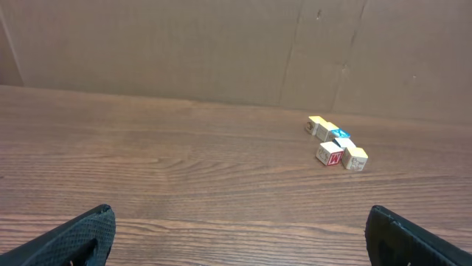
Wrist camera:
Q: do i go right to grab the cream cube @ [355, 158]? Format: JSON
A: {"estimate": true}
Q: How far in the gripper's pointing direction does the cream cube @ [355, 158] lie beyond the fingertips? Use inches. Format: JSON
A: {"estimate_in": 11.1}
